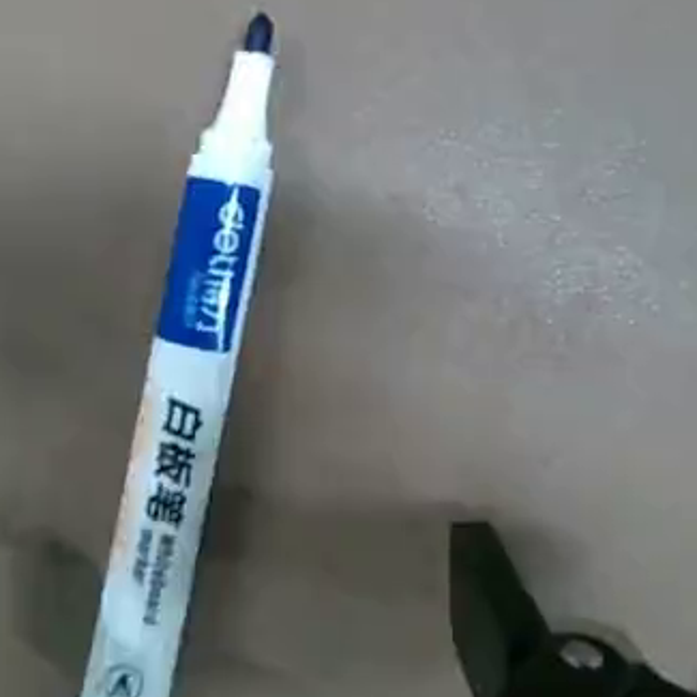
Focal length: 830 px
the marker at 146,595 horizontal offset from tool tip ... left 0.012 meters
vertical aim offset for the marker at 146,595, gripper frame ... down 0.003 meters
